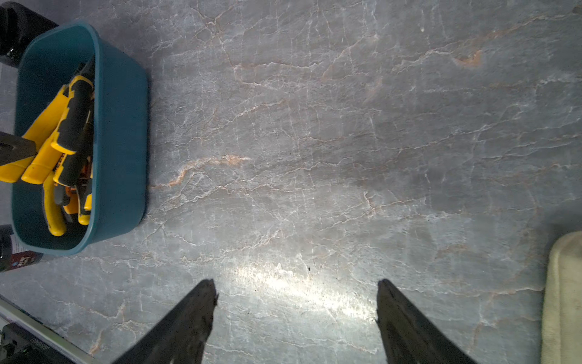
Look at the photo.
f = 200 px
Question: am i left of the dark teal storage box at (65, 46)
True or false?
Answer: false

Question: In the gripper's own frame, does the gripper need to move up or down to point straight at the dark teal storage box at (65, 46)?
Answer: up

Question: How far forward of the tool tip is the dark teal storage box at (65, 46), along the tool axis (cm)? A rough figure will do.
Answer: 24cm

